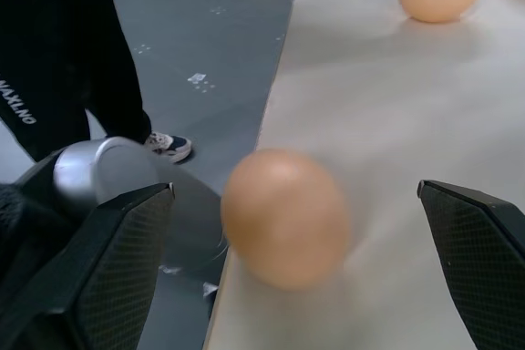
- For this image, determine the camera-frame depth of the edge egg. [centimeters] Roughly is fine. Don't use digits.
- Twelve centimetres.
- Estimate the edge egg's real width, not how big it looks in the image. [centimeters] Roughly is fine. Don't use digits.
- Four centimetres.
